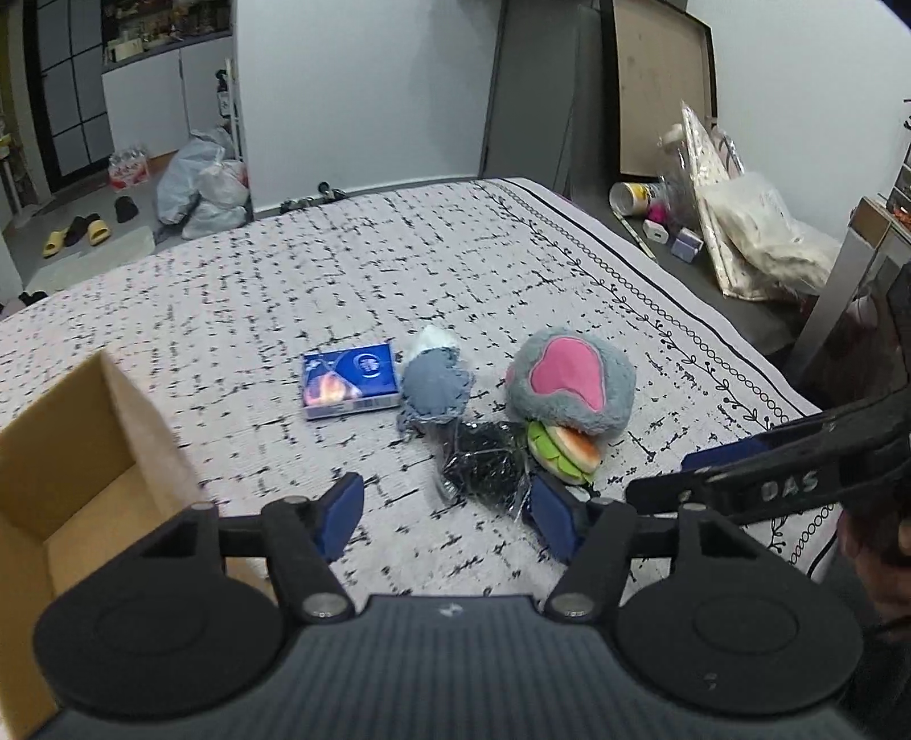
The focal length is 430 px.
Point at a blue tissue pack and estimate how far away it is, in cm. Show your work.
Location: (346, 381)
Edges: (301, 387), (395, 374)
Size in the image = sqrt((395 - 301)**2 + (387 - 374)**2) = 95 px
Real size ~ 7.2 cm
Depth = focal length * real size / size in the image = 430 * 7.2 / 95 = 32.6 cm
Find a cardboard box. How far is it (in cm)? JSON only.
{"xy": [93, 468], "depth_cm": 22.0}
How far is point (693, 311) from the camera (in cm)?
43.5
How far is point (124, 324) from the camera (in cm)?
37.0
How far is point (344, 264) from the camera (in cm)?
45.2
